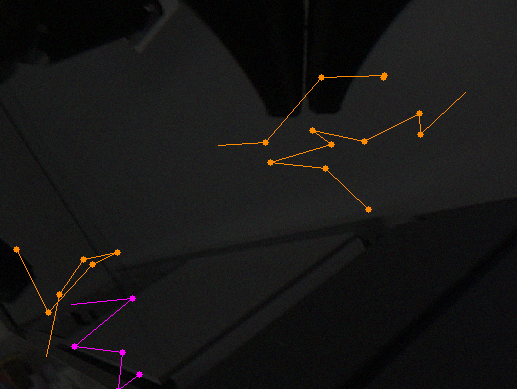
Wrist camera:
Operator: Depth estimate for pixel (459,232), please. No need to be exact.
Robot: 127 cm
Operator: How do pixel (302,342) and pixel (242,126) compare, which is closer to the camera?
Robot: pixel (302,342)
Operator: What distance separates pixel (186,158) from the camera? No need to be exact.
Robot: 246 cm
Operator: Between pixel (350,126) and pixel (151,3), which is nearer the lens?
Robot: pixel (151,3)
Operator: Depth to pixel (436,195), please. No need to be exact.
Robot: 149 cm
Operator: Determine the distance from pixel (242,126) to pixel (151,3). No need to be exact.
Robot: 153 cm
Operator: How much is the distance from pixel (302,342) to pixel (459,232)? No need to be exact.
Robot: 42 cm
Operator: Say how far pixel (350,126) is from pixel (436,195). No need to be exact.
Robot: 30 cm
